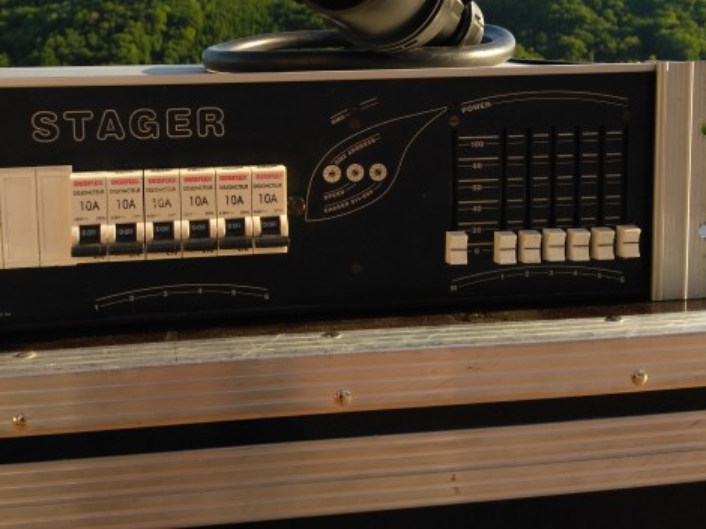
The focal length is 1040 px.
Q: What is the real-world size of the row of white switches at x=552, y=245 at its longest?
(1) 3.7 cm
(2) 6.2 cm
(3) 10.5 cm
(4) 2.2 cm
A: 3
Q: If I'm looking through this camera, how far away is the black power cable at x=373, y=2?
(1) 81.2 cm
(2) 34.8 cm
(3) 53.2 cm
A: 3
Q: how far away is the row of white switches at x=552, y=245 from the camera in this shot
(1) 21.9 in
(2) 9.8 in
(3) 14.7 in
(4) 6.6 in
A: 1
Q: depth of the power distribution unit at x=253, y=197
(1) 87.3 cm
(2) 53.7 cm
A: 2
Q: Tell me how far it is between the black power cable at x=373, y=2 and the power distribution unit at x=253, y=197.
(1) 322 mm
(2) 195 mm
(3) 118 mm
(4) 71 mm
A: 3
